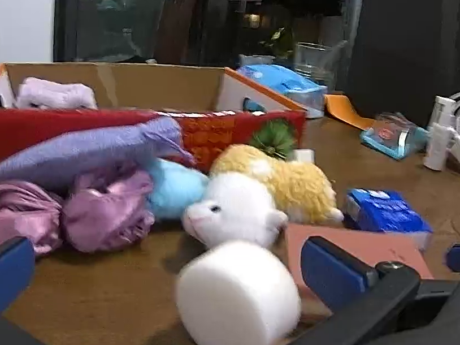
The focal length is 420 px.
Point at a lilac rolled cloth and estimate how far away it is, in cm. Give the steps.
Location: (56, 93)
Opposite edges: (17, 93), (94, 95)
Size in pixels = √((94 - 17)² + (95 - 93)²) = 77 px
Real size ≈ 10.2 cm
Distance = focal length × real size / size in pixels = 420 × 10.2 / 77 = 55.6 cm
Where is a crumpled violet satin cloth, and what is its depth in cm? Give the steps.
Location: (81, 211)
Opposite edges: (62, 218), (146, 199)
Size in pixels = √((146 - 62)² + (218 - 199)²) = 86 px
Real size ≈ 5.9 cm
Distance = focal length × real size / size in pixels = 420 × 5.9 / 86 = 28.8 cm
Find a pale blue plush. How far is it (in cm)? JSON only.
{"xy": [173, 183], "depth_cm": 32.1}
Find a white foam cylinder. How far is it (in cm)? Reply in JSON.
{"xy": [235, 296], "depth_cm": 18.1}
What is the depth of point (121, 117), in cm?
36.9
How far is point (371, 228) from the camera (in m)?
0.308
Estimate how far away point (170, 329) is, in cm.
22.0
